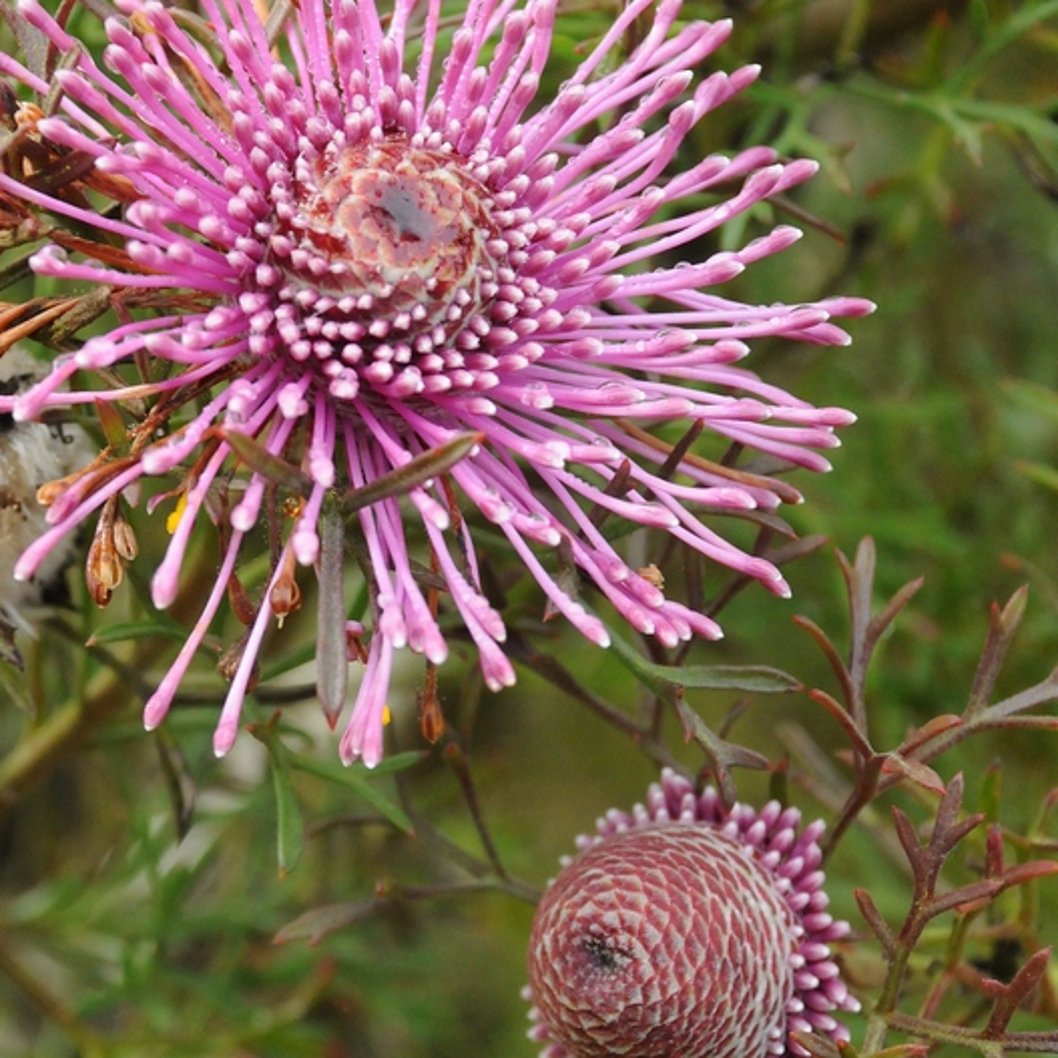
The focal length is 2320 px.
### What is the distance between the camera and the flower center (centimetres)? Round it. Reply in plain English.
The z-distance from the camera to the flower center is 15 centimetres.

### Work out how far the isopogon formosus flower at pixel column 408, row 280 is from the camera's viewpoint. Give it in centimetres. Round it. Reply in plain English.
In camera coordinates, the isopogon formosus flower at pixel column 408, row 280 has a depth of 15 centimetres.

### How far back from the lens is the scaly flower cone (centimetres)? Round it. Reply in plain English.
Relative to the camera, the scaly flower cone sits at a depth of 15 centimetres.

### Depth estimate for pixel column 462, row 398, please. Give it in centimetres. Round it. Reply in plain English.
From the lens, pixel column 462, row 398 is about 15 centimetres away.

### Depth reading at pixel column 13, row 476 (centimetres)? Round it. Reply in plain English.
Pixel column 13, row 476 lies at roughly 16 centimetres from the camera.

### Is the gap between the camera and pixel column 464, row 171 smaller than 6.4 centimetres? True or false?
False

